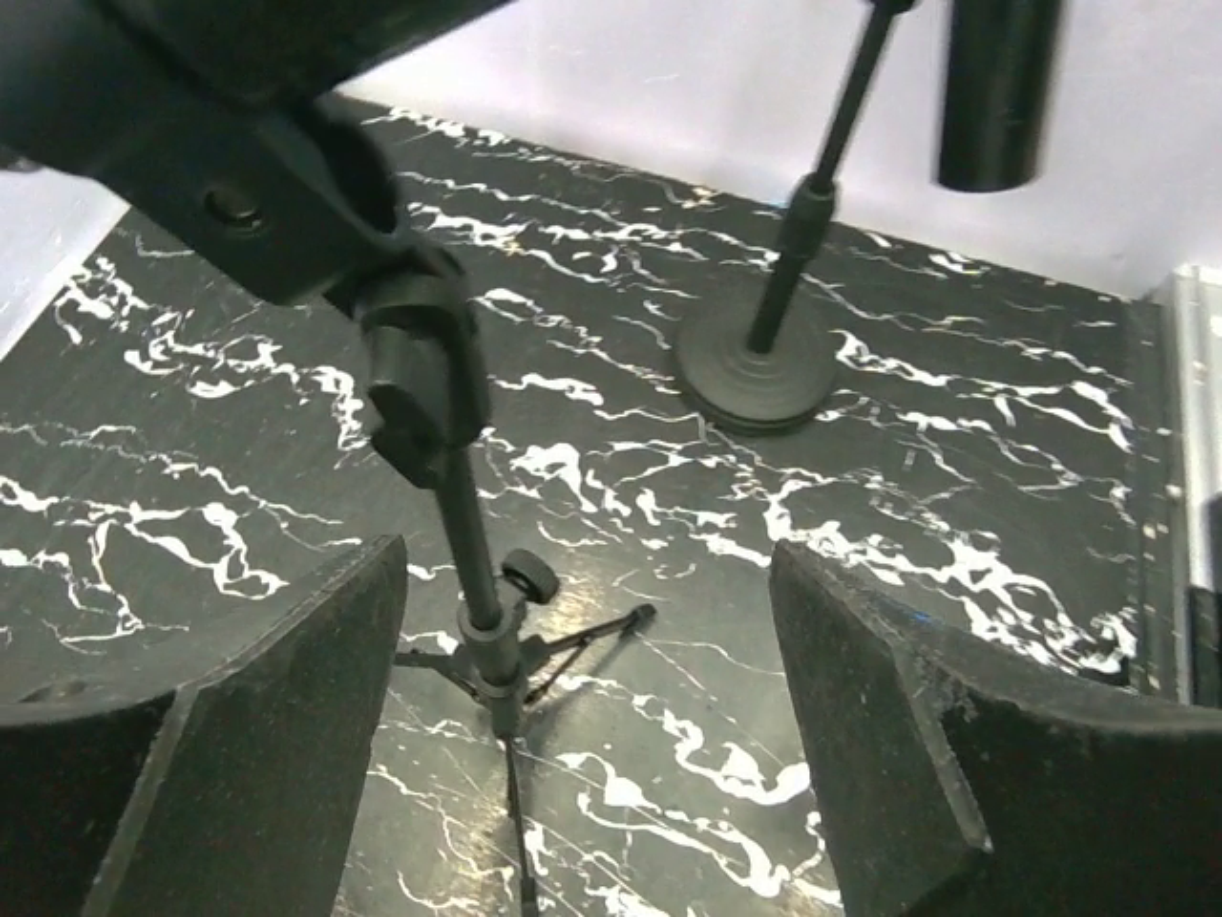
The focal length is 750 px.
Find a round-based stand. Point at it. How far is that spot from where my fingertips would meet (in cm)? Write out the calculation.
Where the fingertips would meet: pixel (587, 556), depth ≈ 14.9 cm
Round-based stand: pixel (753, 392), depth ≈ 46.4 cm
Ahead = object depth - fingertip depth = 46.4 - 14.9 = 31.5 cm
Right of the fingertips ≈ 9.9 cm
Down from the fingertips ≈ -6.3 cm
Straight-line distance = √(ahead² + right² + down²) = √(31.5² + 9.9² + (-6.3)²) = 33.6 cm
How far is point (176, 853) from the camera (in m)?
0.067
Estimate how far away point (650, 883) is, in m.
0.353
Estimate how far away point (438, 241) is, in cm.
52.9
